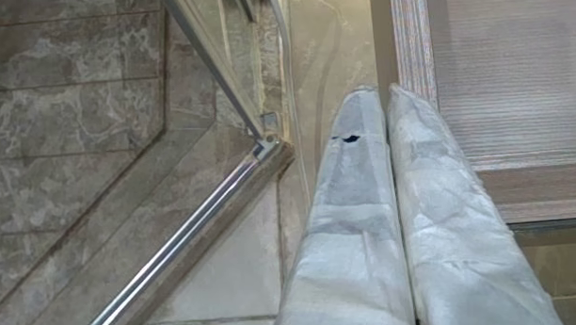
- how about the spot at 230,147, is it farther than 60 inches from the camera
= no
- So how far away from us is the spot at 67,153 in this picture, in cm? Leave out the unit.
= 63.1
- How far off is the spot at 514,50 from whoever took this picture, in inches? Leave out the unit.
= 14.9
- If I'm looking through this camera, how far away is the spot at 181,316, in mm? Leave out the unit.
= 599
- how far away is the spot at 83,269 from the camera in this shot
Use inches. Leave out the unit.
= 23.8
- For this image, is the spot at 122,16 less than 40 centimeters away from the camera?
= no
